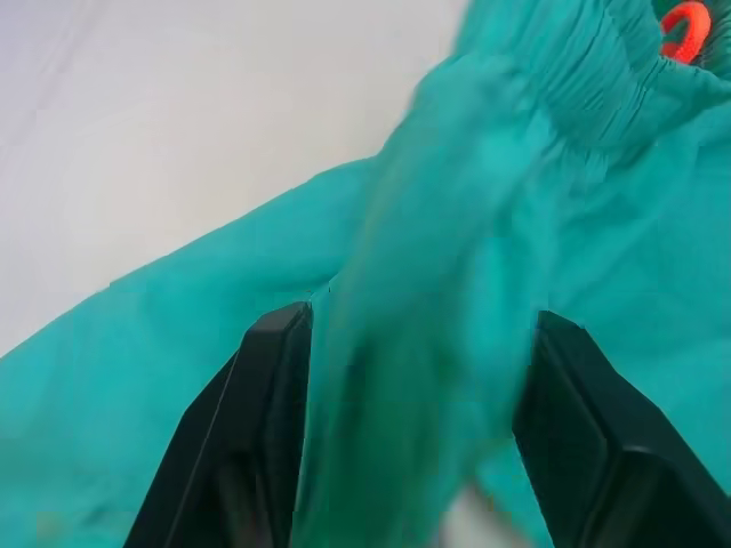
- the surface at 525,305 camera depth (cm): 8
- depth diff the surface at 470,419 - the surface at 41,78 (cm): -23
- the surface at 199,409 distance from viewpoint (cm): 7
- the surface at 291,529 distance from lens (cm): 8
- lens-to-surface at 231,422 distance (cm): 6
